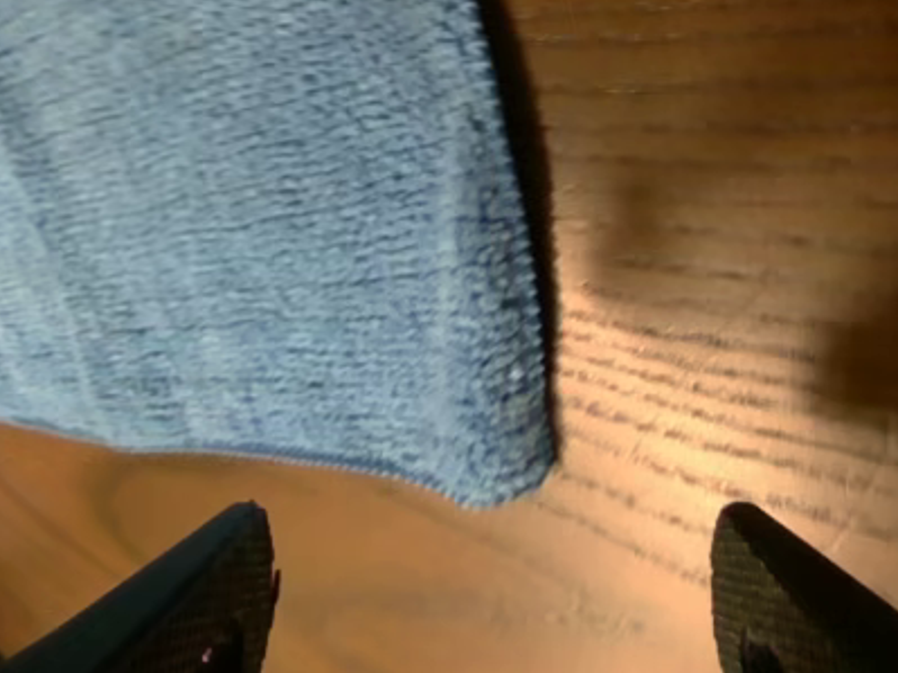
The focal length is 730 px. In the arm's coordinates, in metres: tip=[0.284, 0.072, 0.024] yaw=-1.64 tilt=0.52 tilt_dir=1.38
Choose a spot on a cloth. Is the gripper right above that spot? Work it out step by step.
Cloth: at (138, 93)
Going straight down, the gripper lands at: (595, 423)
Gap right in the image ≈ -0.111 m
Gap up in the image ≈ 0.049 m
Image right, in the arm's axes = (cos(yaw), sin(yaw)) = (cos(-1.64), sin(-1.64)) = (-0.069, -0.998)
Image up, in the arm's axes = (-sin(yaw), cos(yaw)) = (0.998, -0.069)
Move = gap right · image right + gap up · image up = -0.111 · (-0.069, -0.998) + 0.049 · (0.998, -0.069) = (0.057, 0.107) m
New position = tip + move = (0.284, 0.072) + (0.057, 0.107) = (0.341, 0.179) m
Length of the move = √(0.057² + 0.107²) = 0.121 m
Lined up (within 0.02 m)? 0.121 ≥ 0.02, so no
